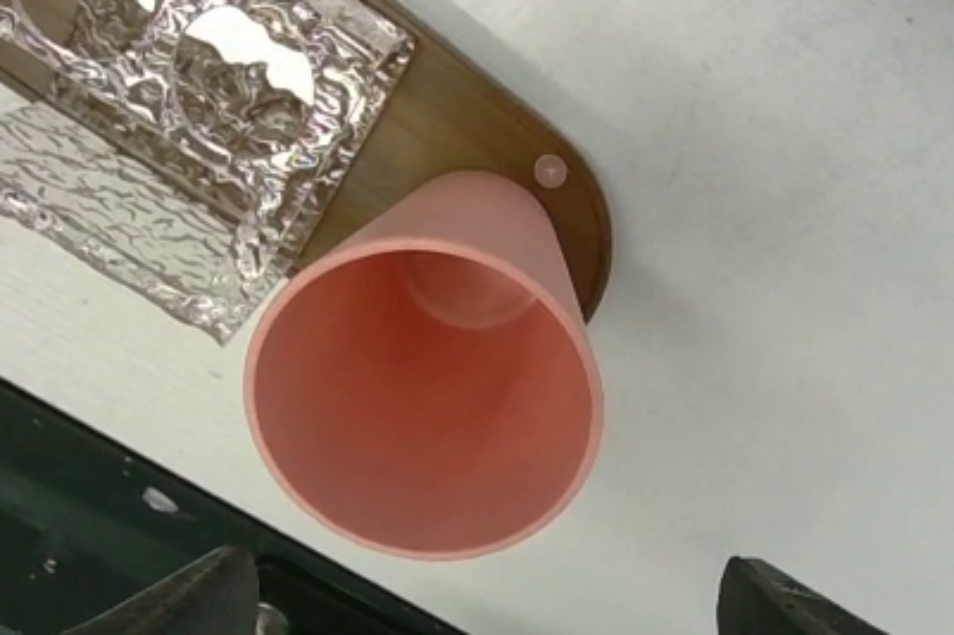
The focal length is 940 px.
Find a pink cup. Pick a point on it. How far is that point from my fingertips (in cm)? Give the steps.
Where the fingertips would meet: pixel (483, 573), depth ≈ 14.9 cm
Pink cup: pixel (419, 386), depth ≈ 31.3 cm
Ahead = object depth - fingertip depth = 31.3 - 14.9 = 16.4 cm
Right of the fingertips ≈ -2.4 cm
Down from the fingertips ≈ -4.2 cm
Straight-line distance = sqrt(ahead^2 + right^2 + down^2) = sqrt(16.4^2 + (-2.4)^2 + (-4.2)^2) = 17.1 cm
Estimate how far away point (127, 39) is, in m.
0.236
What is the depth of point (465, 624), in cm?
46.1
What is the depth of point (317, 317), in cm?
25.2
